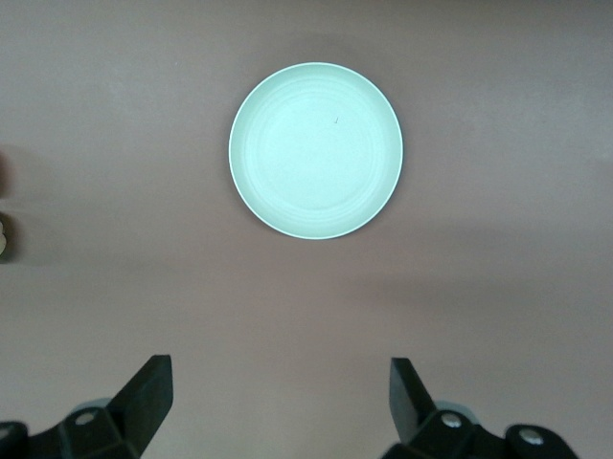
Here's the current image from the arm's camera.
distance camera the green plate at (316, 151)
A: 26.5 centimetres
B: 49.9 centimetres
B: 49.9 centimetres
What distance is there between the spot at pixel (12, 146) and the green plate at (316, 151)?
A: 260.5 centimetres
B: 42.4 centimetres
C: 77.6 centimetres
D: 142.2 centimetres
B: 42.4 centimetres
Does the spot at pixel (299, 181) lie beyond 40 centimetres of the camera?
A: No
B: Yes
B: Yes
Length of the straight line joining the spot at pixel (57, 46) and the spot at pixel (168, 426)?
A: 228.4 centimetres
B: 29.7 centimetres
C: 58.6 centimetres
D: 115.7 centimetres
C: 58.6 centimetres
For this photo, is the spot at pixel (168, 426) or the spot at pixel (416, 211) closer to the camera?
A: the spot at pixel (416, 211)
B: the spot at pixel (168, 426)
A: the spot at pixel (416, 211)
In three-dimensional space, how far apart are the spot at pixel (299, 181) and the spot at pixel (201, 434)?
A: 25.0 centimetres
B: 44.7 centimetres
B: 44.7 centimetres
